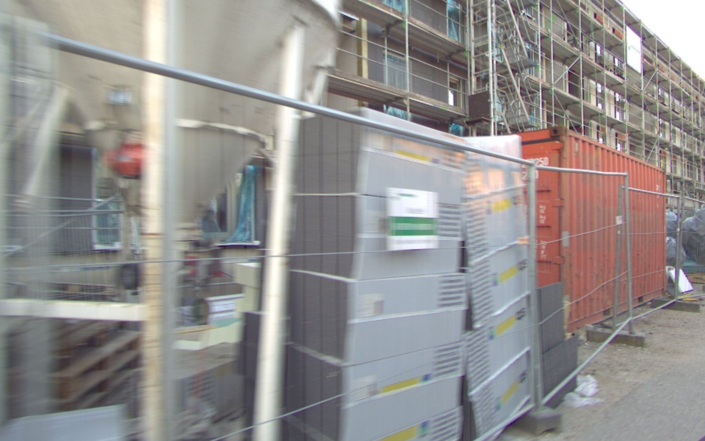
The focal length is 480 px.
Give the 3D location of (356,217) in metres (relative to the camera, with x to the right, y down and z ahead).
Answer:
(0.01, -0.01, 2.38)

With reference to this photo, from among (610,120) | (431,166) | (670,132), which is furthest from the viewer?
(670,132)

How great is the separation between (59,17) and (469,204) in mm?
2524

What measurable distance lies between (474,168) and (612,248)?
5431 millimetres

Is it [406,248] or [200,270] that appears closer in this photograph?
[406,248]

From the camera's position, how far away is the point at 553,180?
633 cm

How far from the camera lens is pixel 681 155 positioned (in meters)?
38.3

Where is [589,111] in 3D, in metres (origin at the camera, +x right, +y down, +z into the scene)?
(11.29, -5.04, 23.99)

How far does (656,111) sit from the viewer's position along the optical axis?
34.6 meters

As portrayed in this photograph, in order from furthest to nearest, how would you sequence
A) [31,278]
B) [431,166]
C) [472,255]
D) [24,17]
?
[31,278], [472,255], [431,166], [24,17]

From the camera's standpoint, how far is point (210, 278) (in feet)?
11.8

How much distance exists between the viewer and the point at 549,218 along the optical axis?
21.0 ft

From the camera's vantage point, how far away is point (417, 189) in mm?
2620

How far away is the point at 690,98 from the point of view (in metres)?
38.7

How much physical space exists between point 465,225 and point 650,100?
33.4m

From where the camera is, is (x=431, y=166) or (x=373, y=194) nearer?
(x=373, y=194)

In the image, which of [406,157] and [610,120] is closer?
[406,157]

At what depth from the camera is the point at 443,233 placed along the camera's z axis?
9.48ft

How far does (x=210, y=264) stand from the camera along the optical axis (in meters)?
3.39

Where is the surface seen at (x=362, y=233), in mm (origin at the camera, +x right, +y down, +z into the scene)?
(44, 61, 2293)

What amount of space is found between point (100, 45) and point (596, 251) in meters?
6.94

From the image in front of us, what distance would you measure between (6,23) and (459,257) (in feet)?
8.38

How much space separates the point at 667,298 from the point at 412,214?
8309mm
